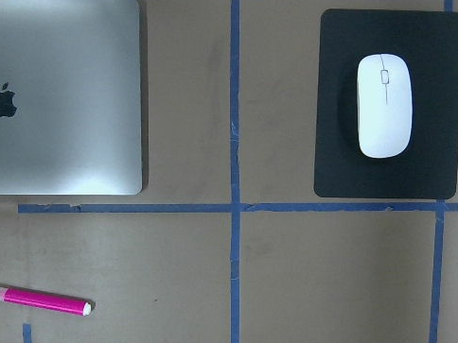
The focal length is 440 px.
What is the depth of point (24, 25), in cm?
46.6
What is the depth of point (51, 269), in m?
0.500
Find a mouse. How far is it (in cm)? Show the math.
Pixel: (383, 76)
Edge pixels: (383, 54), (385, 158)
Size in pixels = √((385 - 383)² + (158 - 54)²) = 104 px
Actual size ≈ 11.1 cm
Depth = focal length × actual size / size in pixels = 440 × 11.1 / 104 = 47.0 cm
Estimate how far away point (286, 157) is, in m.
0.493
